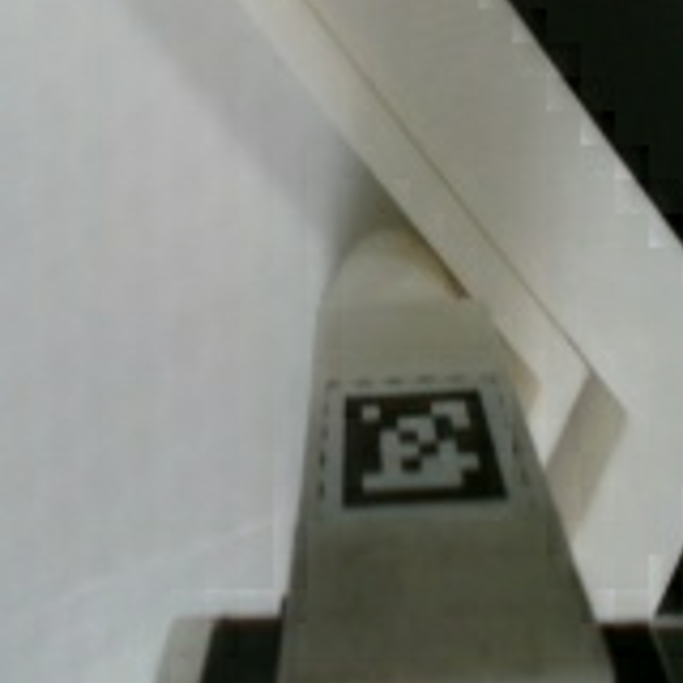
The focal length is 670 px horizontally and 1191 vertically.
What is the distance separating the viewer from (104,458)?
0.155 m

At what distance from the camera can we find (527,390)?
129mm

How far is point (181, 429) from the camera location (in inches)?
6.07

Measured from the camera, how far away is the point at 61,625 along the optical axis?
16.0 cm

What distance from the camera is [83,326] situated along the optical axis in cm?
15.0

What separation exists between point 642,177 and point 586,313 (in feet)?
0.124

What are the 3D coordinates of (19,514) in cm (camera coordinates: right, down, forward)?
(-7.1, 2.2, 15.6)

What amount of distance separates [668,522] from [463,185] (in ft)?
0.190

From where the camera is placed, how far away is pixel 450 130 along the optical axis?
0.120m

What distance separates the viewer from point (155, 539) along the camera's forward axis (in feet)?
0.518

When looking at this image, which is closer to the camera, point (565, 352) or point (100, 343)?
point (565, 352)

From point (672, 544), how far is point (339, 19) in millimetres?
88

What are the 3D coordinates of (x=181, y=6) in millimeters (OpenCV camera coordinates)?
(-33, -39, 140)

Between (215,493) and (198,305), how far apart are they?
0.025 metres

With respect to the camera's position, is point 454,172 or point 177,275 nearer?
point 454,172

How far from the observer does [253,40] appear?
0.141 metres

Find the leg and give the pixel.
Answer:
[433, 480]
